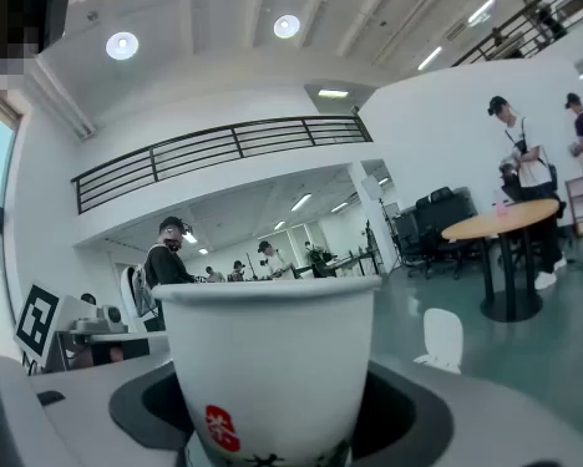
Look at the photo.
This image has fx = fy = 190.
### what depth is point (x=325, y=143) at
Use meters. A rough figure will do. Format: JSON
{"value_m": 3.65}

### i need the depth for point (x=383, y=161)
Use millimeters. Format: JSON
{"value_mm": 4185}

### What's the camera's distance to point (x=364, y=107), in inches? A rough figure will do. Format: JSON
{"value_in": 154}

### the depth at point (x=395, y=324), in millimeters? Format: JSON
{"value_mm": 1634}

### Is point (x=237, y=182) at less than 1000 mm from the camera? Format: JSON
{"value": false}

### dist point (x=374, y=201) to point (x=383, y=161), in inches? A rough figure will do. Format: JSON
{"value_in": 50}

